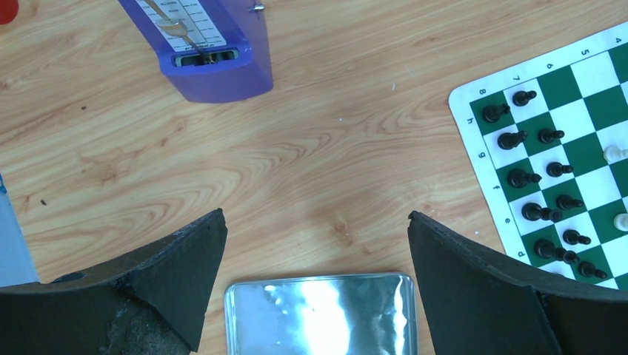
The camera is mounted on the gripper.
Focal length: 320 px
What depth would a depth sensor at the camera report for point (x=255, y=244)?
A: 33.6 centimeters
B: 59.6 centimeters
A
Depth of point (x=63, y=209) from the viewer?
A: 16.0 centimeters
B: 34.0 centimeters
B
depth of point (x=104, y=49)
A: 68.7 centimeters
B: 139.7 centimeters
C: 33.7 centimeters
C
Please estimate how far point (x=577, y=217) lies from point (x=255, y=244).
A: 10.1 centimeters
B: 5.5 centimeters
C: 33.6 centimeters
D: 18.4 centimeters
C
